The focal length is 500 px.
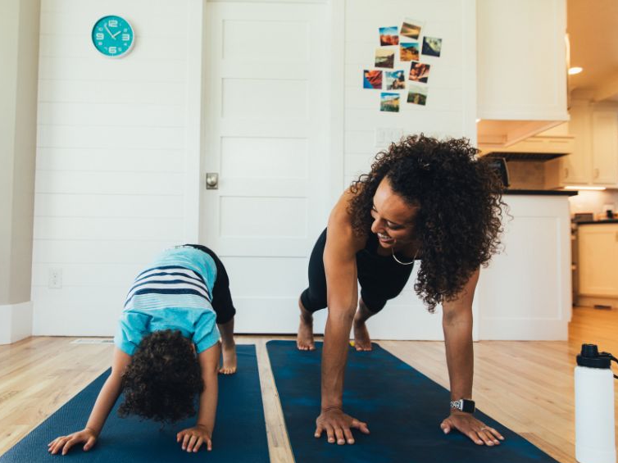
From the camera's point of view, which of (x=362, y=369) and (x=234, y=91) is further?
(x=234, y=91)

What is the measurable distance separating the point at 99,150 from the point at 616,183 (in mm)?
5786

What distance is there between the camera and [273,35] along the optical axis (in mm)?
3171

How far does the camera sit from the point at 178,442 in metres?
1.27

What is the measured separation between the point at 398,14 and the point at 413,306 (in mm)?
1829

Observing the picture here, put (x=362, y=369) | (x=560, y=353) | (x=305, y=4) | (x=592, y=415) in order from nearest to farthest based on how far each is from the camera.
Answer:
1. (x=592, y=415)
2. (x=362, y=369)
3. (x=560, y=353)
4. (x=305, y=4)

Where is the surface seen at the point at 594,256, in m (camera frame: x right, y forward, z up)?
(3.11, 5.44, -0.28)

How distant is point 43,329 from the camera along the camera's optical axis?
2955 millimetres

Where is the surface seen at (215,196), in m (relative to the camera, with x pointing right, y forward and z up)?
(-0.59, 3.12, 0.22)

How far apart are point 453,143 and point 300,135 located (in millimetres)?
1909

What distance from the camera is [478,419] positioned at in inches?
58.1

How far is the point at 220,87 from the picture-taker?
313cm

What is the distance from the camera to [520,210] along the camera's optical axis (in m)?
3.12

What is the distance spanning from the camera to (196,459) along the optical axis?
45.5 inches

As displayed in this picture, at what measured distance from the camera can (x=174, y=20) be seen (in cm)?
306

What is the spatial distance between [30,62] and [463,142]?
2.69 meters

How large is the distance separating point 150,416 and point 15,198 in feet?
7.08

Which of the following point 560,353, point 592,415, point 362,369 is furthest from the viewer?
point 560,353

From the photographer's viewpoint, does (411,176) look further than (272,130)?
No

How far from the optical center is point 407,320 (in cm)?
307

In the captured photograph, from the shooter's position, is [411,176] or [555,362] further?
[555,362]

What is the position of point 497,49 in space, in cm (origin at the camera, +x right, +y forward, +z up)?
(121, 320, 117)

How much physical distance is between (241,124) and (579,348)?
2.41 m
